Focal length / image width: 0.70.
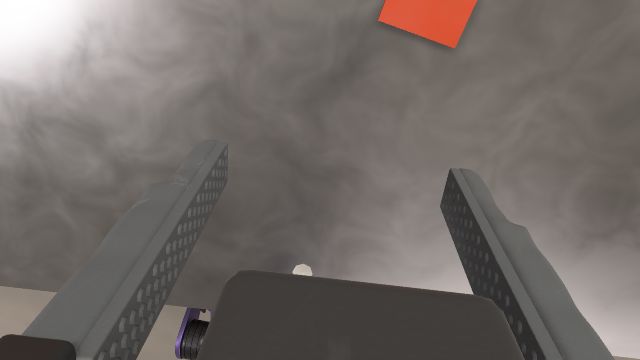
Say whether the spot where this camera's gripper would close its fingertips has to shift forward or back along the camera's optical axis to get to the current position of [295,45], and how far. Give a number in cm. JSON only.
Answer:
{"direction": "forward", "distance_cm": 16.9}

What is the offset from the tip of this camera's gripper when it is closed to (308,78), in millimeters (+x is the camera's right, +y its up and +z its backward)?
(-15, 77, -180)

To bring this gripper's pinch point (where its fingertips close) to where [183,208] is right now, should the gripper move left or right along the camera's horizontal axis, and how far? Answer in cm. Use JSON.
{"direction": "left", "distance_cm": 4.3}

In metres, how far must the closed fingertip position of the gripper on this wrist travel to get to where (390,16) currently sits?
0.196

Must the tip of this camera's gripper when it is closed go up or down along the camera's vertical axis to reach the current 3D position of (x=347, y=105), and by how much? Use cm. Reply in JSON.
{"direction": "up", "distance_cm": 5.7}

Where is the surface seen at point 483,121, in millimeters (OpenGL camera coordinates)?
(130, 46, -357)

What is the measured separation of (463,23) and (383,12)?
0.189ft

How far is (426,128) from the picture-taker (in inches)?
14.26

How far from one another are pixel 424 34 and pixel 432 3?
21mm

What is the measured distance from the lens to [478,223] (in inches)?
5.13

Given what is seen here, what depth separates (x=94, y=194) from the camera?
1.329 feet

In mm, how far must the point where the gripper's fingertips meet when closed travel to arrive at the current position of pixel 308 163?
213

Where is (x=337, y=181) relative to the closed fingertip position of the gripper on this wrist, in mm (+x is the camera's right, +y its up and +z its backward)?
(9, -3, -219)

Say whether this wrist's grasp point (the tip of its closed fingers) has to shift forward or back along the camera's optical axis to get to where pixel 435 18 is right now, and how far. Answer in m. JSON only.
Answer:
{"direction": "forward", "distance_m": 0.152}

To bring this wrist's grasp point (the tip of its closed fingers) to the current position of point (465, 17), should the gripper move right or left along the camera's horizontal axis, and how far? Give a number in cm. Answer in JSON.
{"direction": "right", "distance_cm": 9.7}

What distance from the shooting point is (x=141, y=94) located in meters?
0.361

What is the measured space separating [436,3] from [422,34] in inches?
0.88

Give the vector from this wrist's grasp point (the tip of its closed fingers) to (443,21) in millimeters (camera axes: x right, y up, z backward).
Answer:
(82, 111, -153)

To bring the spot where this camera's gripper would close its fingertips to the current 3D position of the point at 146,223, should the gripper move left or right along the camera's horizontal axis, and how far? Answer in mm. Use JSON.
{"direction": "left", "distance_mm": 49}

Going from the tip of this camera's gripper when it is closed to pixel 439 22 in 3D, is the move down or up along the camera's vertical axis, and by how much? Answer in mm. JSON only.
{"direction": "up", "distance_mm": 111}
